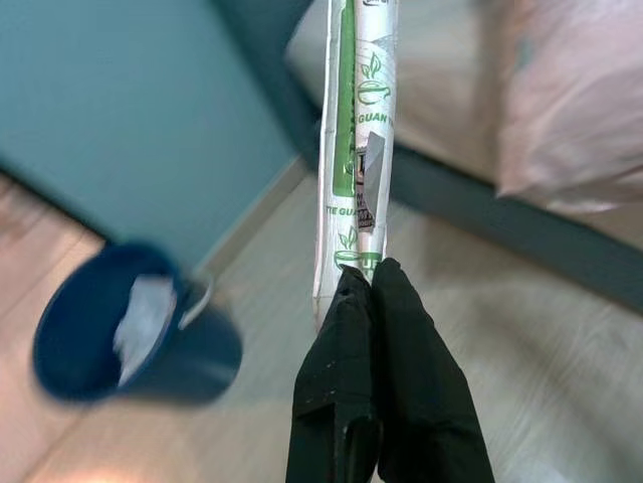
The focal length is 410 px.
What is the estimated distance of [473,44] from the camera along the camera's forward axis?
0.478 m

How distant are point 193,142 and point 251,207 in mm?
251

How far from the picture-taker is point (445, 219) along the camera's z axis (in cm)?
85.3

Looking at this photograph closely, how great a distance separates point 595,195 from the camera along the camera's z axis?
0.357m

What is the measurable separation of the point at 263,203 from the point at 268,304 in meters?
0.271

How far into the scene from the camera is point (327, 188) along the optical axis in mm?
126

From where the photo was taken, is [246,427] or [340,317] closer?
[340,317]

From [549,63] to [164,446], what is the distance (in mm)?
942

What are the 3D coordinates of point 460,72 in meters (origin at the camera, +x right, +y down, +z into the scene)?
(0.164, -0.205, 0.498)

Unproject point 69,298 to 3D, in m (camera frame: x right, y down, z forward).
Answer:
(-0.494, 0.111, 0.783)

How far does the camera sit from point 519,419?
0.637m

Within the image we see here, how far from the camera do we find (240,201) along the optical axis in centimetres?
100.7

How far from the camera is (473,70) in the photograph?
0.480 meters

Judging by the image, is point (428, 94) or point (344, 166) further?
point (428, 94)

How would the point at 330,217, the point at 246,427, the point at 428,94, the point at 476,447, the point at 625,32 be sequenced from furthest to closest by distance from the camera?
the point at 246,427
the point at 428,94
the point at 625,32
the point at 330,217
the point at 476,447

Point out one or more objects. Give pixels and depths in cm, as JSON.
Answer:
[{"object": "long wrapper", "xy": [356, 130], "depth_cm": 12.5}]

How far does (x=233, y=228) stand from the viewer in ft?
3.368

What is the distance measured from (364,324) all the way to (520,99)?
334 millimetres
